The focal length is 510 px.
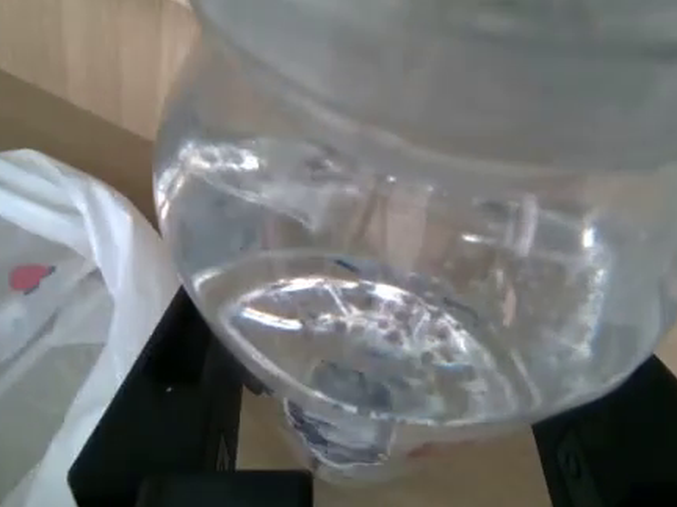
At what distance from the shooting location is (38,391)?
12.92 inches

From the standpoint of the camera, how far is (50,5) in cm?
42.6

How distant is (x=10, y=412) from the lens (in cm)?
31.5

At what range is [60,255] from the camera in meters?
0.37

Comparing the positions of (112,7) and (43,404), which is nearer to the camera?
(43,404)

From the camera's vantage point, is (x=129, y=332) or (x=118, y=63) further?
(x=118, y=63)

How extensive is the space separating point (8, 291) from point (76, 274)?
44 millimetres

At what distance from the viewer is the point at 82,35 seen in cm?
43.5

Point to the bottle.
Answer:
(436, 207)

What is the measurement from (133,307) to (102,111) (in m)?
0.27

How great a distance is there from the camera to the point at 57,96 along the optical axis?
485 millimetres

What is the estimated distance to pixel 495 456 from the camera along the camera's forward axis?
410 millimetres

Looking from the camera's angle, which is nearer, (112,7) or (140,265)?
(140,265)

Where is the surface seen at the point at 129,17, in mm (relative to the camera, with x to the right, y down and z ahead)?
(-171, -193, 410)

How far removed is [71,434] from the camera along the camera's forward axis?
0.919ft

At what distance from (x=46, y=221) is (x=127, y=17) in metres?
0.20

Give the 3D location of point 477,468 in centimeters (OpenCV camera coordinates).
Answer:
(10.8, 16.8, 39.8)

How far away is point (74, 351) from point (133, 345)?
0.10 m
